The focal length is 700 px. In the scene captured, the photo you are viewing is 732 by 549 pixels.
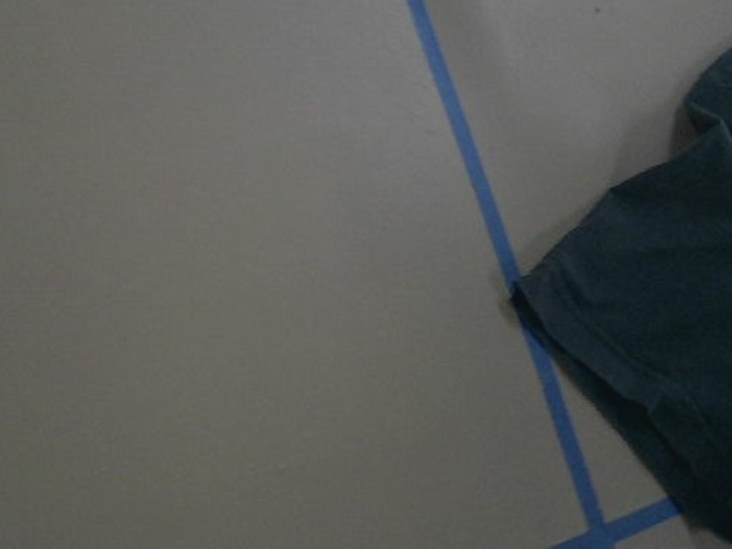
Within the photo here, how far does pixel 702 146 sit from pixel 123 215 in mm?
322

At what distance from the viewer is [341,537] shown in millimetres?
327

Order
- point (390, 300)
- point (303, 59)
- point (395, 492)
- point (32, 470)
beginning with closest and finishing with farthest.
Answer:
point (32, 470)
point (395, 492)
point (390, 300)
point (303, 59)

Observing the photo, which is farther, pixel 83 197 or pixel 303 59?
pixel 303 59

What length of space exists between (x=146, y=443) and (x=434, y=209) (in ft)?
0.622

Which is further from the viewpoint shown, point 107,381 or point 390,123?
point 390,123

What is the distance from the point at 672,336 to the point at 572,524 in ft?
0.379

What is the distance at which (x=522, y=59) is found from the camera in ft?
1.356

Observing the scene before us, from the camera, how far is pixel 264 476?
1.069 ft

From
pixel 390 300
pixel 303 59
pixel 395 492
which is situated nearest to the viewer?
pixel 395 492

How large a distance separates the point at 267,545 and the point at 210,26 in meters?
0.270

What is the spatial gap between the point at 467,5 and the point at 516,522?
0.949 ft

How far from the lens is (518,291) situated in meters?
0.374

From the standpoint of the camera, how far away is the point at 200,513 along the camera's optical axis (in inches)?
12.43

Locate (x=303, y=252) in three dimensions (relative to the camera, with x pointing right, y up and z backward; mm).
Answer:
(-32, 11, -358)

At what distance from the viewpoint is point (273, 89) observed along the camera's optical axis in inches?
14.84

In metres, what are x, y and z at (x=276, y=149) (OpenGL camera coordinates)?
(-0.047, 0.066, -0.369)

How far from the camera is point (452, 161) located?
0.389m

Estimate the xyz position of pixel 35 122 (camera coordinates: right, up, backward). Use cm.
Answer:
(-16.7, 7.7, -34.4)

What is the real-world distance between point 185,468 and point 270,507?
0.143 ft

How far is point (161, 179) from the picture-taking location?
1.152 feet

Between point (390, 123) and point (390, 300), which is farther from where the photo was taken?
point (390, 123)

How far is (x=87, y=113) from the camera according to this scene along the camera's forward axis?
0.351 meters
